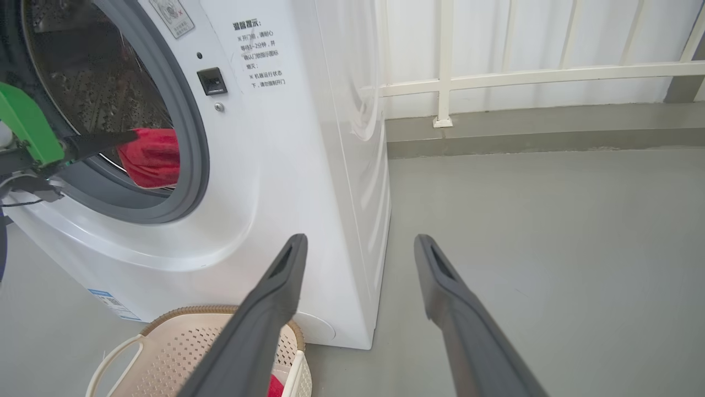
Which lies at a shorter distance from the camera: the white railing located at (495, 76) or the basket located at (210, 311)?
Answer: The basket.
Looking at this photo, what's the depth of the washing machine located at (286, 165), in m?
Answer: About 0.264 metres.
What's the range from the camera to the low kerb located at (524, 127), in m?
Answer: About 0.984 metres.
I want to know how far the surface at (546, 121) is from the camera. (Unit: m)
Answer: About 0.996 metres.
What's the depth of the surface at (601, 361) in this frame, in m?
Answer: About 0.426 metres.
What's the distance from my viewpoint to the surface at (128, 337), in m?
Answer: About 0.612 metres.
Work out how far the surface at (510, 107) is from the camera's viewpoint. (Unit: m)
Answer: About 1.127 metres.
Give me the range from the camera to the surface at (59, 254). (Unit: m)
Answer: About 0.479 metres.
